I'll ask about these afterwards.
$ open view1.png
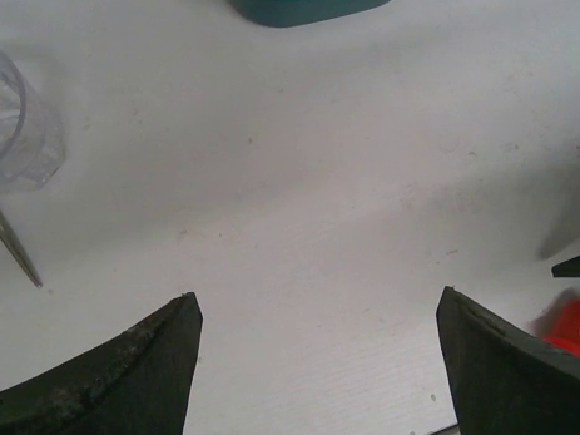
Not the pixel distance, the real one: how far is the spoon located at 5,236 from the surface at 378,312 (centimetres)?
27.0

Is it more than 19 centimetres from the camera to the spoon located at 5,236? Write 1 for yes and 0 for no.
1

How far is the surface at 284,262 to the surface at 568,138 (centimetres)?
24.3

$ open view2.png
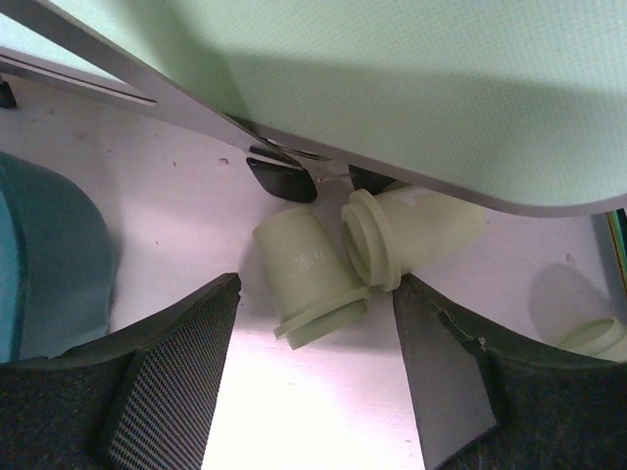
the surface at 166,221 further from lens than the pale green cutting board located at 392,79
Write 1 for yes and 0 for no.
1

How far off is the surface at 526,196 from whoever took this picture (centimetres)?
9.5

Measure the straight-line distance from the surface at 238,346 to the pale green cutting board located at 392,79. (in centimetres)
11.4

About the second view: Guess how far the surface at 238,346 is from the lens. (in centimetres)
15.0

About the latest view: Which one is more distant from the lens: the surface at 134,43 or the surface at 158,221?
surface at 158,221

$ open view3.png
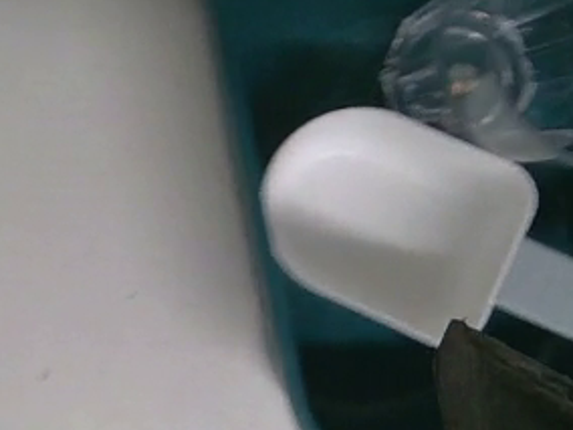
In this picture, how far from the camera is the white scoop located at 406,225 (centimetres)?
30.6

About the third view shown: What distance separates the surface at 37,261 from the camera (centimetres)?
29.8

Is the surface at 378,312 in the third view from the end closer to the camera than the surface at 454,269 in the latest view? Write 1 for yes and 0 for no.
0

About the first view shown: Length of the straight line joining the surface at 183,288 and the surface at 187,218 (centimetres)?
5.0

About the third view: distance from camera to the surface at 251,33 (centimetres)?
32.0

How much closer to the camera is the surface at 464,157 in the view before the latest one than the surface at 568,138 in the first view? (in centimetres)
29.4

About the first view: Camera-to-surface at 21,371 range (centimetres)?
33.1

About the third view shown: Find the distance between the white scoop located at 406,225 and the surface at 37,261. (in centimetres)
14.2

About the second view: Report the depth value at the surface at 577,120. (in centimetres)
7.3

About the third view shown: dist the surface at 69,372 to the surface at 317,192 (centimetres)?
11.9

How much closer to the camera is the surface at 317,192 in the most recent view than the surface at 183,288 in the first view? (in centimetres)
4.8

